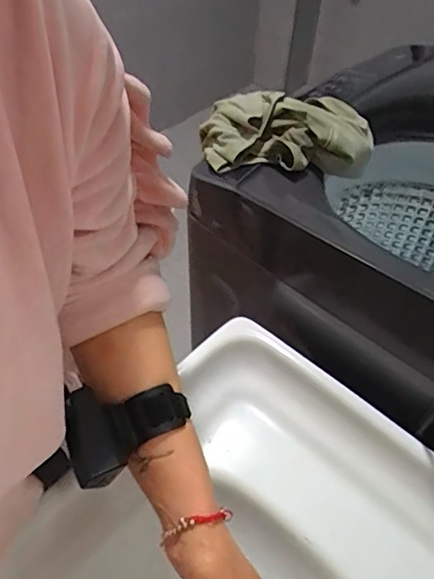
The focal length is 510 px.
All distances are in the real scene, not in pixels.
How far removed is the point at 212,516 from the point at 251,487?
18.5 cm

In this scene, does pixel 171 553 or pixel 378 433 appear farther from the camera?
pixel 378 433

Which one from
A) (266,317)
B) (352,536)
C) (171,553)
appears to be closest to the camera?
(171,553)

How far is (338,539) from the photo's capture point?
508 mm

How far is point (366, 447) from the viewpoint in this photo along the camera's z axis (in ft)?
1.783

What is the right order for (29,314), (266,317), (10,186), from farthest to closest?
(266,317), (29,314), (10,186)

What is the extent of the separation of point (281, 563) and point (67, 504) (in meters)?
0.224

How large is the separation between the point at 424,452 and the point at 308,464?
0.119m

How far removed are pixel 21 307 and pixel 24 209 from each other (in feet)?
0.189

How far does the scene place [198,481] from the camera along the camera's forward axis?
0.378 metres

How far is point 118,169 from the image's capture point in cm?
31.7

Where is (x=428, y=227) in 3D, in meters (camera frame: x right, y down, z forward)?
(0.435, -0.128, 1.040)

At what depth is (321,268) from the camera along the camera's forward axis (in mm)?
637

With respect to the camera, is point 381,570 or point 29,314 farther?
point 381,570

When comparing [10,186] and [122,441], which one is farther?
[122,441]

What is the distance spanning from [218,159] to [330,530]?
0.436 metres

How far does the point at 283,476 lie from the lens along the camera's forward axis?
540mm

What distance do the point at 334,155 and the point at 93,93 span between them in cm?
41.8

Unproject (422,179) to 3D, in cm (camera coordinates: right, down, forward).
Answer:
(38.1, -20.4, 93.7)

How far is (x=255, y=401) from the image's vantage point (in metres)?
0.586

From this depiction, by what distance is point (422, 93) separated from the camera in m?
0.832

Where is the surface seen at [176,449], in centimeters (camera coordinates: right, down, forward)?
(-3.1, 12.0, 38.5)

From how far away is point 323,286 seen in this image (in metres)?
0.637
